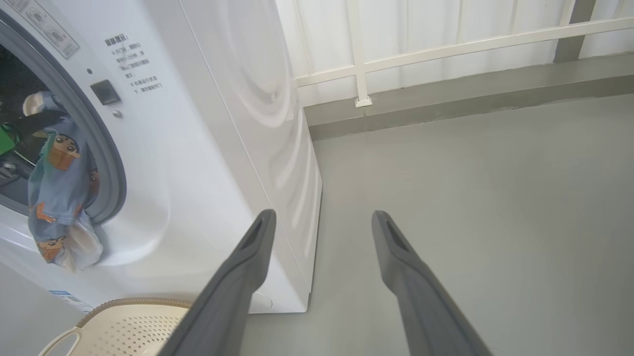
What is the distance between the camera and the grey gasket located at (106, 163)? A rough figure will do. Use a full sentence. The grey gasket located at (106, 163) is at a depth of 30cm.
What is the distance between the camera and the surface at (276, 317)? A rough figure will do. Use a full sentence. The surface at (276, 317) is at a depth of 51cm.
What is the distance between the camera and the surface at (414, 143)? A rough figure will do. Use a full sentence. The surface at (414, 143) is at a depth of 92cm.
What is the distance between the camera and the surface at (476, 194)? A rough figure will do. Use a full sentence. The surface at (476, 194) is at a depth of 64cm.
